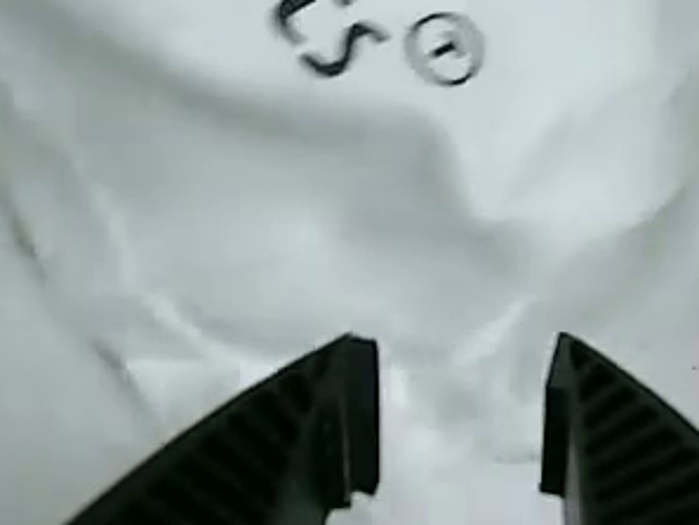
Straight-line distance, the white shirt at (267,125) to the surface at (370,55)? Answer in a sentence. The direct distance between the white shirt at (267,125) and the surface at (370,55) works out to 2.3 cm.
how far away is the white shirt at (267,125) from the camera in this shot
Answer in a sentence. The white shirt at (267,125) lies at roughly 19.2 cm from the camera.
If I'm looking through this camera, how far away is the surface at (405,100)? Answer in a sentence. From the look of it, the surface at (405,100) is 18.8 cm from the camera.
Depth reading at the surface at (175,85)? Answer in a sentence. From the look of it, the surface at (175,85) is 19.0 cm from the camera.
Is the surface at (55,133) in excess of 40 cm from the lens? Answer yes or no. No.
